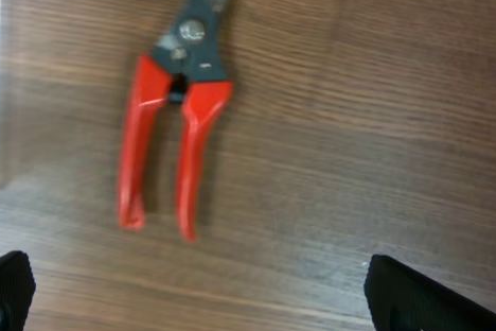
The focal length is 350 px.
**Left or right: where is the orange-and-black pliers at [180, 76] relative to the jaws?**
Left

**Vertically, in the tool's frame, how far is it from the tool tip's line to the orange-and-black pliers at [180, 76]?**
Up 2.8 centimeters

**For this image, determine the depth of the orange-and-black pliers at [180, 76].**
18.1 centimeters

